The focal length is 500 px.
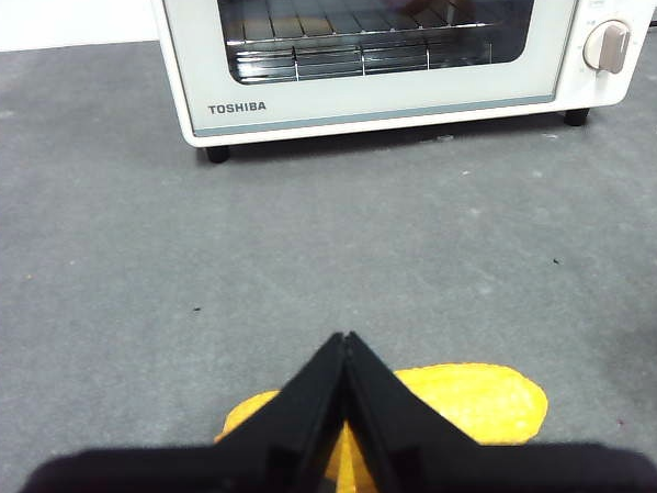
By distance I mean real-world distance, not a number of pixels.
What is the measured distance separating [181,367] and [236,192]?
0.164 m

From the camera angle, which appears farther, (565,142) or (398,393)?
(565,142)

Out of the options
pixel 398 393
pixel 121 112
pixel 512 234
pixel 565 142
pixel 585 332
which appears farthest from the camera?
pixel 121 112

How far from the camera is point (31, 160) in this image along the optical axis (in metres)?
0.437

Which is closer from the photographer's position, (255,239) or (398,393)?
(398,393)

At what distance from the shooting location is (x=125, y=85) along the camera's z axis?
1.861 ft

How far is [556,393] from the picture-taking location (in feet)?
0.778

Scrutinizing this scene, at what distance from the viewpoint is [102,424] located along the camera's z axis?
9.32 inches

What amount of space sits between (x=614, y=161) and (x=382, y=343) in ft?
0.888

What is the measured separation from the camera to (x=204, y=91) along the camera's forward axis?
14.34 inches

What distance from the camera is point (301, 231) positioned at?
1.135 ft

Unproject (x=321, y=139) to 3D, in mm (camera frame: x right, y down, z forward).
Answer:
(-6, -96, 449)

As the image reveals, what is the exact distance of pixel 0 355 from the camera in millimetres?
272

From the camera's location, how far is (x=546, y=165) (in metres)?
0.400

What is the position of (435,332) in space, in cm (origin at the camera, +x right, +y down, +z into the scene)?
(5.9, 4.7, 27.0)

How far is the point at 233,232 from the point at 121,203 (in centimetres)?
9.7

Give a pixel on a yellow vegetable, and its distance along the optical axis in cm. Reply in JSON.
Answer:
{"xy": [478, 400], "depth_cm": 19.3}

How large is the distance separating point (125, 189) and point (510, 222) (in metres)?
0.291
